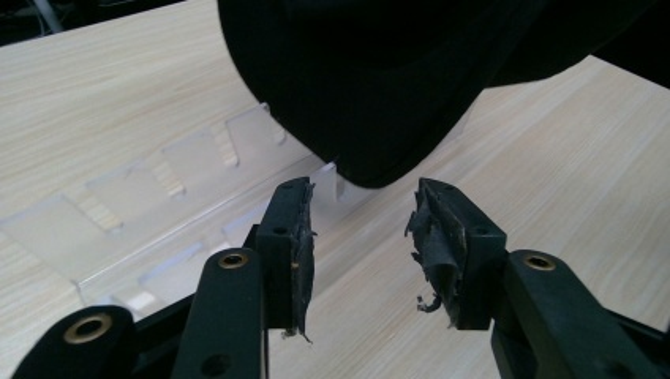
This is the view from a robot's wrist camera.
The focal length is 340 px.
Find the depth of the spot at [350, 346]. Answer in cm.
Approximately 19.9 cm
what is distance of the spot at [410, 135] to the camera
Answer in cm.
Approximately 14.8 cm
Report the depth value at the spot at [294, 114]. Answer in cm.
Approximately 19.9 cm
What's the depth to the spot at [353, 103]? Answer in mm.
Approximately 167 mm
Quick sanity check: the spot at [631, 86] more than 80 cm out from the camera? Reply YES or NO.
NO
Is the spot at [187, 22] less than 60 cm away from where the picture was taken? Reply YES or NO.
YES
